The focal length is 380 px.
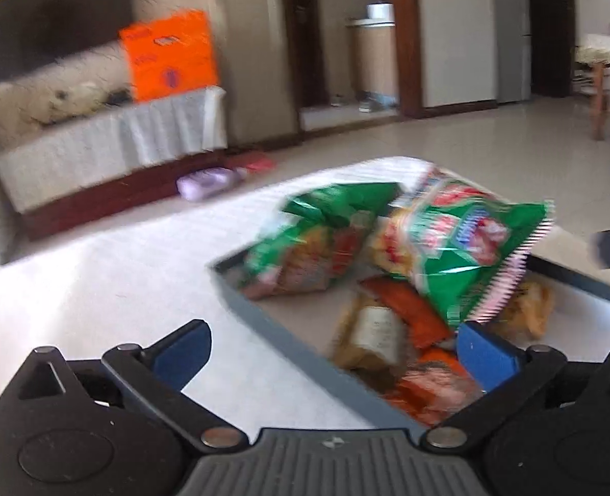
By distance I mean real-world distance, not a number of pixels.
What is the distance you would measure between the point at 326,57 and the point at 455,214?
11.704 feet

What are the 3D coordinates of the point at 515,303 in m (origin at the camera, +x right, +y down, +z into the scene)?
(0.126, 0.035, 0.203)

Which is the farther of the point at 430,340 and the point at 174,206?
the point at 174,206

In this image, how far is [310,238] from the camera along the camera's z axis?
0.261 m

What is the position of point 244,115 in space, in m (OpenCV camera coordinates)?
(-0.372, -0.785, 2.149)

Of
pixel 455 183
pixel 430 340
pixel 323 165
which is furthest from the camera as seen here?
pixel 323 165

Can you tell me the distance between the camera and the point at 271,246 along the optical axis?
26.5 centimetres

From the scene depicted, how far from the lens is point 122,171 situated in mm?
1689

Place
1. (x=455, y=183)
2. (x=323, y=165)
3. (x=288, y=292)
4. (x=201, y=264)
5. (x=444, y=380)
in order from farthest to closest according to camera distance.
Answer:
(x=323, y=165), (x=201, y=264), (x=288, y=292), (x=455, y=183), (x=444, y=380)

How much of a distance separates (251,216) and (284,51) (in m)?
1.952

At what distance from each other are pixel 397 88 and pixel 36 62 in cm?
252.5

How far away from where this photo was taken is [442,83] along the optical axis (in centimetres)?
253.8

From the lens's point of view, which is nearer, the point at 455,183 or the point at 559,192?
the point at 455,183

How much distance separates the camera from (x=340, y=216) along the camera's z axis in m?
0.275

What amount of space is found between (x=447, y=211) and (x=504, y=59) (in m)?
3.298

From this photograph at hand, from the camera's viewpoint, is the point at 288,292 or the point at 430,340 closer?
the point at 430,340

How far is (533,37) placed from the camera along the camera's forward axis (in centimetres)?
285.3

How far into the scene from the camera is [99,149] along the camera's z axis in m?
1.599

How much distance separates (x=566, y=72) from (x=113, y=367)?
446.1 centimetres

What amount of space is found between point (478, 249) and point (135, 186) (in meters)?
1.835

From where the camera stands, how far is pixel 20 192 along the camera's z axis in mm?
1521

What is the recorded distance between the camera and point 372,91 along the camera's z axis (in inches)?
128.67

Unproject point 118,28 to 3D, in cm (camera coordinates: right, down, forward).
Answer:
(-104.8, -117.1, 163.6)
